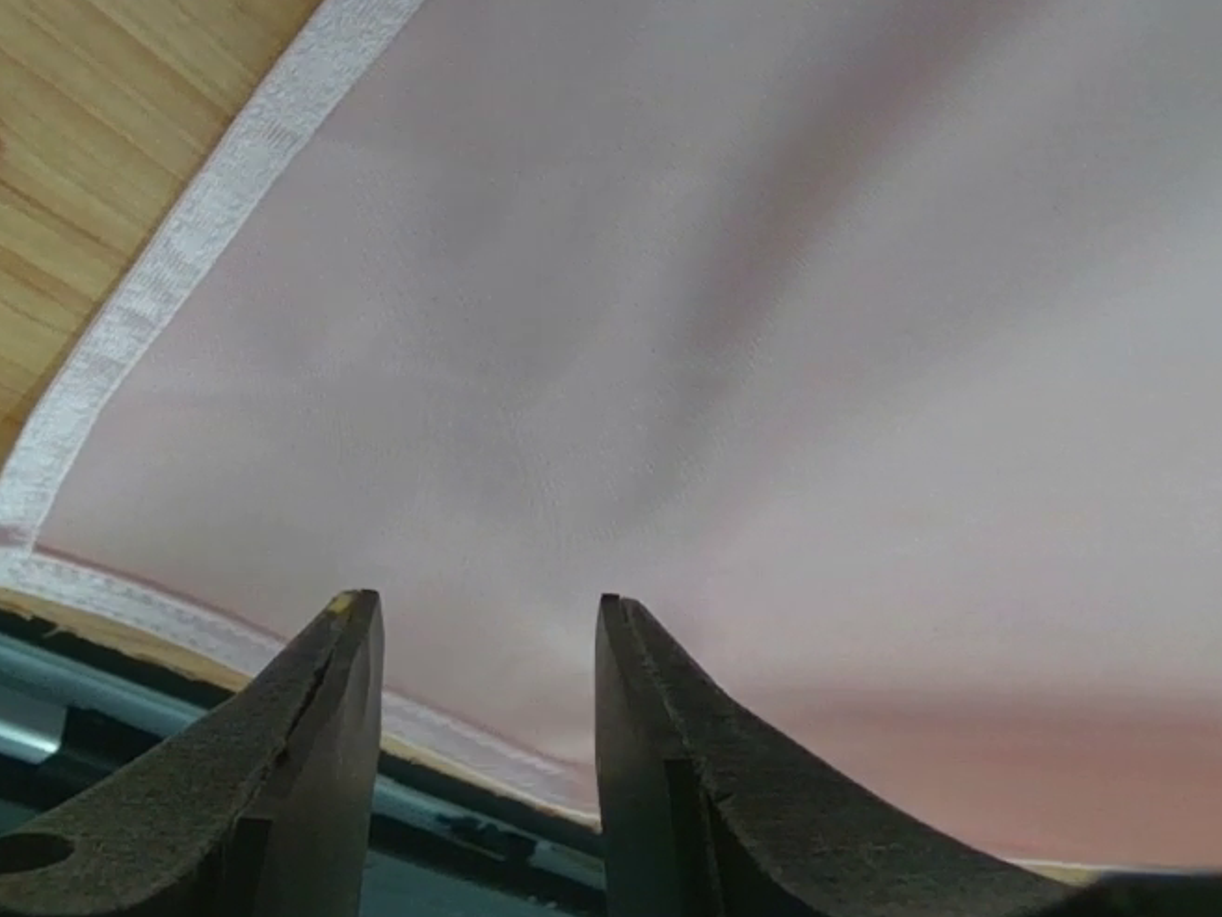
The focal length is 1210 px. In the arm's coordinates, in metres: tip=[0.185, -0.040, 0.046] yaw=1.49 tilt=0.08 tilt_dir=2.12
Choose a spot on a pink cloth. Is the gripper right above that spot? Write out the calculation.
Pink cloth: at (943, 263)
Going straight down, the gripper lands at: (472, 381)
Gap right in the picture ≈ 0.063 m
Gap up in the picture ≈ 0.021 m
Picture right, in the arm's axes = (cos(yaw), sin(yaw)) = (cos(1.49), sin(1.49)) = (0.081, 0.997)
Picture up, in the arm's axes = (-sin(yaw), cos(yaw)) = (-0.997, 0.081)
Move = gap right × picture right + gap up × picture up = 0.063 × (0.081, 0.997) + 0.021 × (-0.997, 0.081) = (-0.016, 0.065) m
New position = tip + move = (0.185, -0.040) + (-0.016, 0.065) = (0.169, 0.025) m
Length of the move = √((-0.016)² + 0.065²) = 0.067 m
Lined up (within 0.02 m)? 0.067 ≥ 0.02, so no
